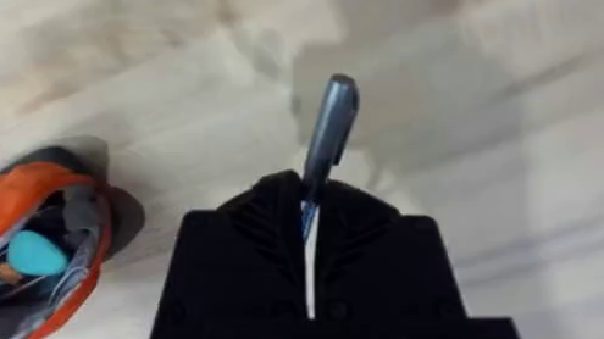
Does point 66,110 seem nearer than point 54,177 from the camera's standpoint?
No

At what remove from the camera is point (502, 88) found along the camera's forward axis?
27.9 cm

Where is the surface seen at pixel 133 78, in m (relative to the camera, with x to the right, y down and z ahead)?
(-0.110, -0.060, 0.293)

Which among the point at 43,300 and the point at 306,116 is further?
the point at 43,300

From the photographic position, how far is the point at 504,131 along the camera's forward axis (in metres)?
0.291

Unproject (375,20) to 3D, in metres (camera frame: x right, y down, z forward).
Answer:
(0.044, -0.090, 0.265)

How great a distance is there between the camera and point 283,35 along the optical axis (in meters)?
0.274

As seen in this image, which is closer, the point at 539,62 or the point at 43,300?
the point at 539,62

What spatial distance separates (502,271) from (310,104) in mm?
195

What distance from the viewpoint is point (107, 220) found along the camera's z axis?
314 mm

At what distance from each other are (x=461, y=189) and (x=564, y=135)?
0.241ft

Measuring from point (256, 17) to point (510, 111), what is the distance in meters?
0.172

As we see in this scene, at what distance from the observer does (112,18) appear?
0.906 feet

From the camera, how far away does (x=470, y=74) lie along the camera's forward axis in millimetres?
276

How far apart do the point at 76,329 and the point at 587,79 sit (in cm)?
43.9

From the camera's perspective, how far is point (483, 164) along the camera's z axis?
30.2cm

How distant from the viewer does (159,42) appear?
28.1 cm

